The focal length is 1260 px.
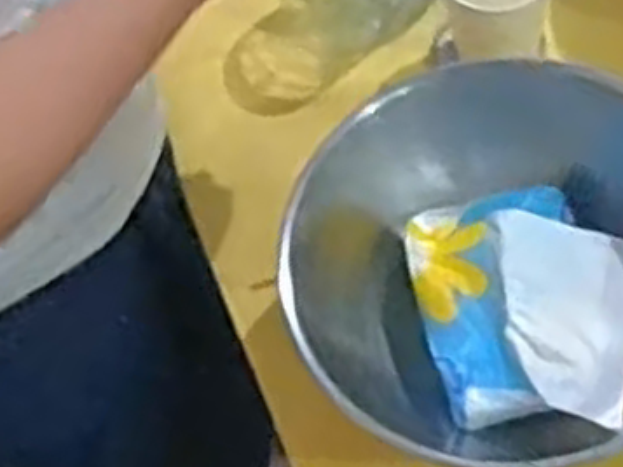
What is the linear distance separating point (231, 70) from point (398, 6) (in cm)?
11.5

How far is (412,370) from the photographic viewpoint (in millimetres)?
716

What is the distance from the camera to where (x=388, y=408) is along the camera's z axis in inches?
27.73

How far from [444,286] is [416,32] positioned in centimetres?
20.7

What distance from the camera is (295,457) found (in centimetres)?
69.5

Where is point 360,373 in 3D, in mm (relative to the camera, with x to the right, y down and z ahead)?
(27, 78, 705)

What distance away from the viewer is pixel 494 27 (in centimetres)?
75.4

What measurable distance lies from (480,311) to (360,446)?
10.4cm

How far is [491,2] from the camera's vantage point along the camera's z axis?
0.74m

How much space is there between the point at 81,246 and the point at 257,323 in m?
0.11

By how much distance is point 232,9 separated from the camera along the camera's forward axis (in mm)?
827

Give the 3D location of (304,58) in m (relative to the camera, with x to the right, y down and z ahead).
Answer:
(-0.004, -0.112, 0.818)

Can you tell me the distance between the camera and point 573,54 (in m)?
0.83

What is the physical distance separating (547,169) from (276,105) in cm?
18.1

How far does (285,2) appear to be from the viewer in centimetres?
82.5

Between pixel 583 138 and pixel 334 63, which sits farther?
pixel 334 63

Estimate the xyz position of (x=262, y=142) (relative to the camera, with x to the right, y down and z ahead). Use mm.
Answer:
(-30, -58, 812)

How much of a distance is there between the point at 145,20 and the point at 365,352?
232 millimetres

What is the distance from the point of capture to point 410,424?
70.6 centimetres
